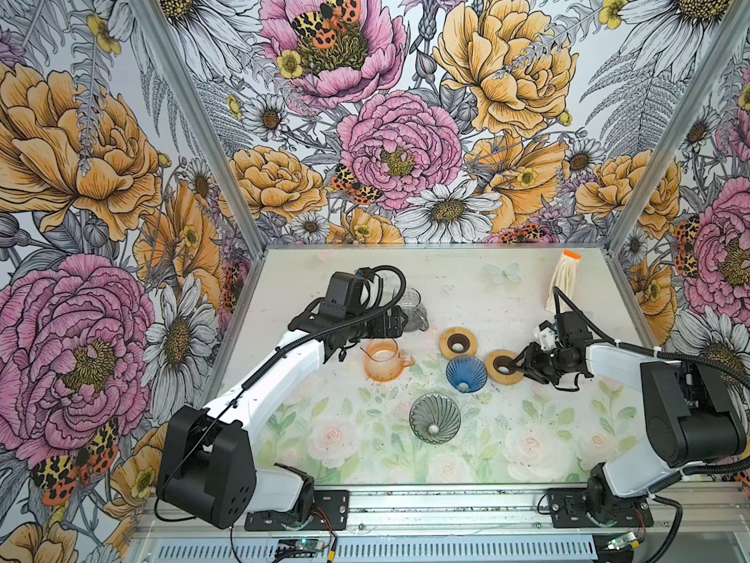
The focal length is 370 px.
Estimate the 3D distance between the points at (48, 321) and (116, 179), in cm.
27.8
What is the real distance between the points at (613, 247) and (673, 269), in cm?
28.1
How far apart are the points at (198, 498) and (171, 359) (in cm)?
53.4
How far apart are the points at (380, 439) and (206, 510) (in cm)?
46.7
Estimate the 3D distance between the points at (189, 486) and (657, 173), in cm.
122.8
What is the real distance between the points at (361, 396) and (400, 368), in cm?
11.9
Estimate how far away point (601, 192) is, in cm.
112.6
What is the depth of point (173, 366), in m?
0.85
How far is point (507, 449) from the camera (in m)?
0.83
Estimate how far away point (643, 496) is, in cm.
64.7
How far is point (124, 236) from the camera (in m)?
0.71
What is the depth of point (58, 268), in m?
0.58
